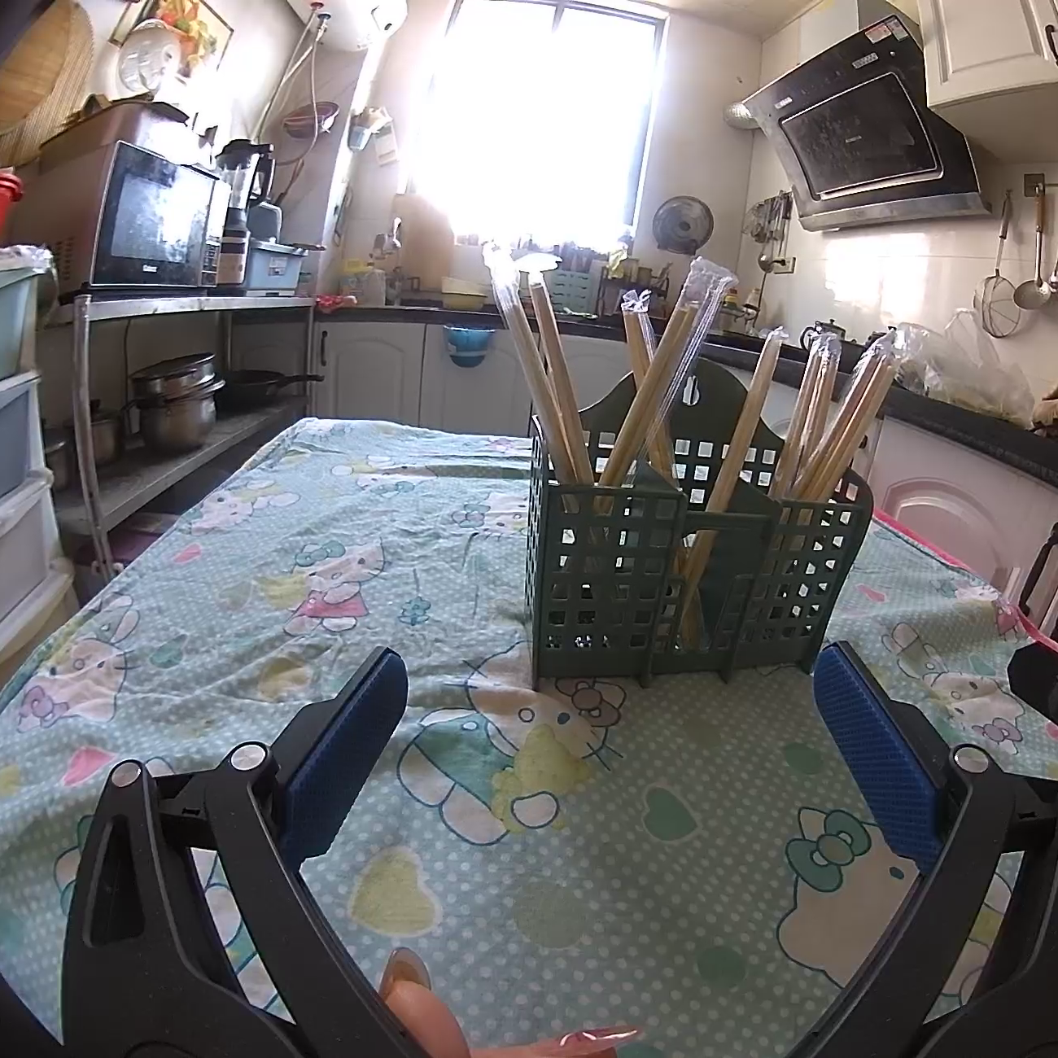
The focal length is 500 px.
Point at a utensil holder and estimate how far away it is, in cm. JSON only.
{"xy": [605, 589], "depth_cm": 23.1}
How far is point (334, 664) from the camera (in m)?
0.22
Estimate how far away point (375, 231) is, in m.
1.82
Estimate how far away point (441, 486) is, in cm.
47.6
